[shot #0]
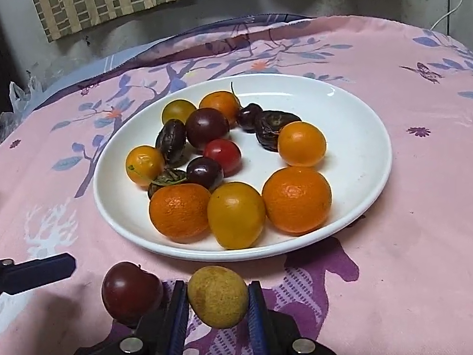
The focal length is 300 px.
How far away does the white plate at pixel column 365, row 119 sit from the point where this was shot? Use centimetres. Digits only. 23.2
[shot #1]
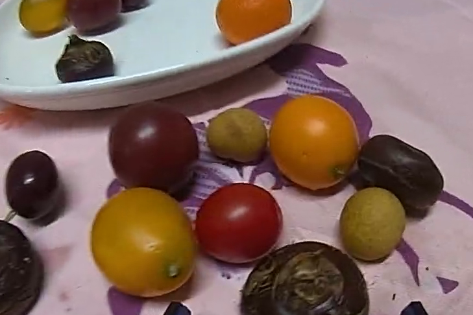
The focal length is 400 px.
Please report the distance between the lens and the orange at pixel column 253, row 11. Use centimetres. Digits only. 20.4
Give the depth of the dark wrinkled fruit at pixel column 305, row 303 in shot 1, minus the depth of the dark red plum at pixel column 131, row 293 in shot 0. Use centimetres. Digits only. -4.0
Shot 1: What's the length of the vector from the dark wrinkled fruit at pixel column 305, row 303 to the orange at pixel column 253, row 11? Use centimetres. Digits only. 16.5
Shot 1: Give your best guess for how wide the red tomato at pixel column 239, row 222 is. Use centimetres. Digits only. 3.0
